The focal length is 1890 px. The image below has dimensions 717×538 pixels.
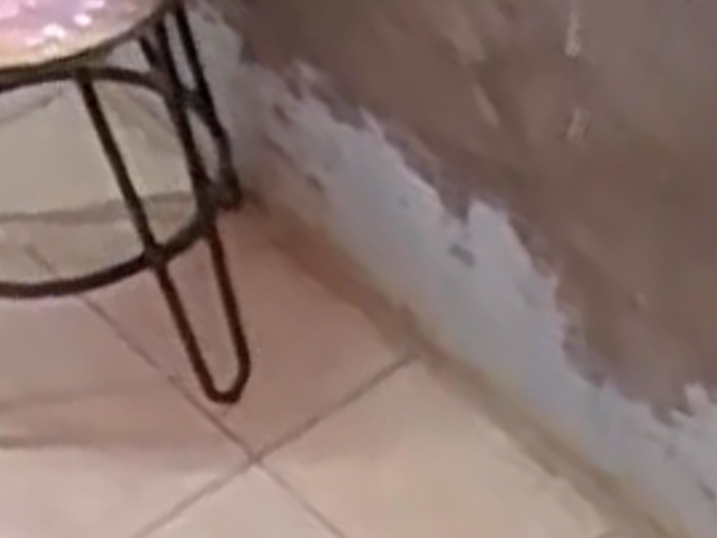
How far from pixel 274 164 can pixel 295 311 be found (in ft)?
0.617

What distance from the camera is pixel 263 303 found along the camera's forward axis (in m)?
1.921

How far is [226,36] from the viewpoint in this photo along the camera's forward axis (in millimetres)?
1989

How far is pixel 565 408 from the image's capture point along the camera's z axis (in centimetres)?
179.3

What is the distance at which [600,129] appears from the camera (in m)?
1.543

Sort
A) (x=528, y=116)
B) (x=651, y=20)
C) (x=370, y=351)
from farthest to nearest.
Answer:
1. (x=370, y=351)
2. (x=528, y=116)
3. (x=651, y=20)

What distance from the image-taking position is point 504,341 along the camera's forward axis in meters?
1.838

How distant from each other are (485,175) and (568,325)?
0.516 feet

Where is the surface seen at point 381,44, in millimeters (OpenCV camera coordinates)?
(21, -208, 1757)

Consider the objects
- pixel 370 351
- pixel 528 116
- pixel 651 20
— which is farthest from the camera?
pixel 370 351

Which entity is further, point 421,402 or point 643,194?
point 421,402

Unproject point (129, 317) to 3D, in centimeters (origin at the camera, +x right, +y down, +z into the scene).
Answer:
(-23.0, 4.8, 196.0)

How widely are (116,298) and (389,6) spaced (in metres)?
0.450

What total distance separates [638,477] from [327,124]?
0.471m

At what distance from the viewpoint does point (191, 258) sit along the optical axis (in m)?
1.904

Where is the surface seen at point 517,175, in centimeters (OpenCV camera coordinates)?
(14.2, -8.3, 168.7)

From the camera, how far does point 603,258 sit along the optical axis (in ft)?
5.379

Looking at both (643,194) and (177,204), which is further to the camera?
(177,204)

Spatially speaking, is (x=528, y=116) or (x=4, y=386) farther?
(x=4, y=386)

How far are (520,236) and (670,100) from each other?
316 millimetres

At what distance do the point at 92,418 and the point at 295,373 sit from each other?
22.1 cm

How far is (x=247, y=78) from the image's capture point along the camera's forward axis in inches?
78.12

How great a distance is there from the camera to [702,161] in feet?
4.767
